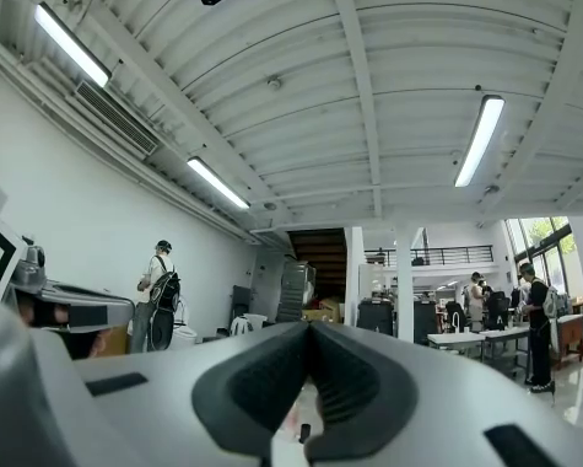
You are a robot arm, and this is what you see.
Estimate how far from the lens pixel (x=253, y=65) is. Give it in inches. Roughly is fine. 51
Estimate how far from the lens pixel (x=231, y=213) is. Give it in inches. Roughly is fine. 166
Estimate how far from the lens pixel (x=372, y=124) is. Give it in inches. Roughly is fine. 60
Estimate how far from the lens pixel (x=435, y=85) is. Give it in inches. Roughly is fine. 43
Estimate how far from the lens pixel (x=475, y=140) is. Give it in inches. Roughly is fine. 45
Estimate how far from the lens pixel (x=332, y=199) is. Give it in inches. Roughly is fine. 127
